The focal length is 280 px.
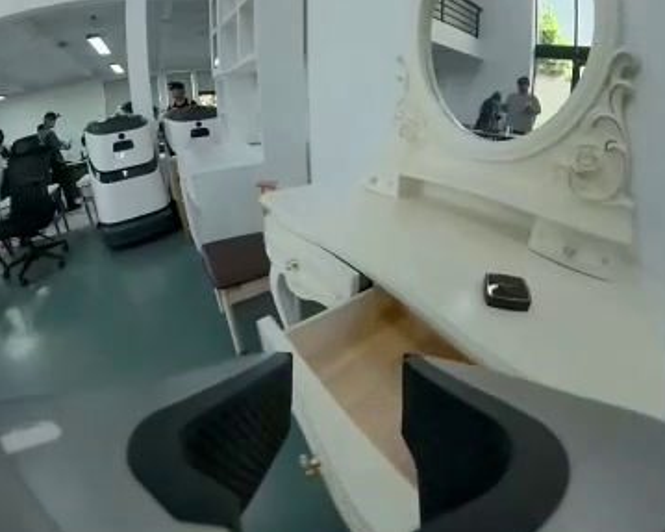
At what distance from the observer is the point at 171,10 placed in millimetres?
2380

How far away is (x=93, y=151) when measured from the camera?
1.71 m

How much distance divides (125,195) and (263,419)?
8.422 ft

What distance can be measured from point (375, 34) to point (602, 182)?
0.83m

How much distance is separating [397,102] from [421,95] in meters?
0.11

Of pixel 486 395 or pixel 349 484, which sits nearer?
pixel 486 395

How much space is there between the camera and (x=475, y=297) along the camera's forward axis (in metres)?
0.41

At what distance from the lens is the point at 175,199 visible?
2327 millimetres

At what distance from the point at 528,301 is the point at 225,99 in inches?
79.71

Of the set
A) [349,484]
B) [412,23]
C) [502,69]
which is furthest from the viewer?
[412,23]

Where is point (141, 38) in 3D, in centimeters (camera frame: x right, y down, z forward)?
(-201.8, -224.3, 199.1)

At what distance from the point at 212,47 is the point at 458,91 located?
1.96 meters

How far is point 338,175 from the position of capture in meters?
1.23

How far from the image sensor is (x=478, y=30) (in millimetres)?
512

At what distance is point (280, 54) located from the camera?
43.26 inches

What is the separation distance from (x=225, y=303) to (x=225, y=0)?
5.953 feet

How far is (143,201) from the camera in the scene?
6.818 feet

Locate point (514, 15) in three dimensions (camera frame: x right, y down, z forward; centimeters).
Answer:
(43.1, -58.1, 42.6)

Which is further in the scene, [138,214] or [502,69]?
[138,214]

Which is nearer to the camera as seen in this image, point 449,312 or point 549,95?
point 449,312

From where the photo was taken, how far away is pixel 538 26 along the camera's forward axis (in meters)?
0.40

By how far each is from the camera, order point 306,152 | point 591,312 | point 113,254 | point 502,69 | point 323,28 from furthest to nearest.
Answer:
point 113,254, point 306,152, point 323,28, point 502,69, point 591,312

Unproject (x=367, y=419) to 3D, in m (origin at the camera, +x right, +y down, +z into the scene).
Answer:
(0.050, 0.231, 0.397)
